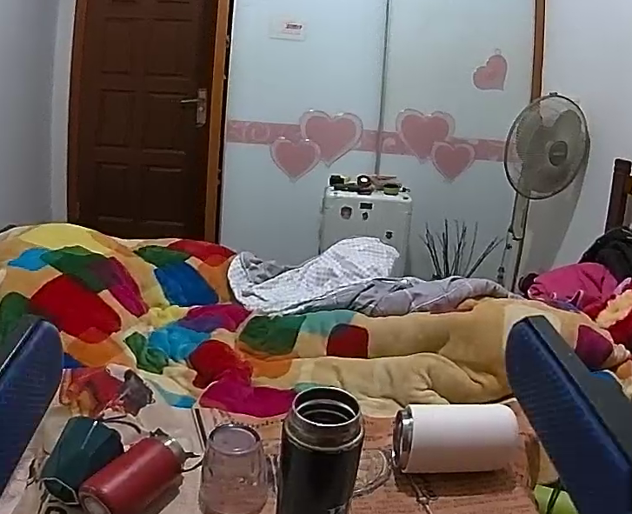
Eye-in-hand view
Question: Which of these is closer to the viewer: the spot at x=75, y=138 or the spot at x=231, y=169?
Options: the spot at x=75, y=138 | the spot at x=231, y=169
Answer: the spot at x=231, y=169

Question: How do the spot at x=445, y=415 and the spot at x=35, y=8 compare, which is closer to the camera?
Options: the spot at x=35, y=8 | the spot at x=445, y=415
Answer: the spot at x=445, y=415

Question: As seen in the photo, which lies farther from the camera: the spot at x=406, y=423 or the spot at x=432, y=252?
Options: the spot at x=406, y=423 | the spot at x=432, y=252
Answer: the spot at x=432, y=252

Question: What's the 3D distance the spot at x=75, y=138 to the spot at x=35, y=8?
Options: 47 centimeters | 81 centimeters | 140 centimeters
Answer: 81 centimeters

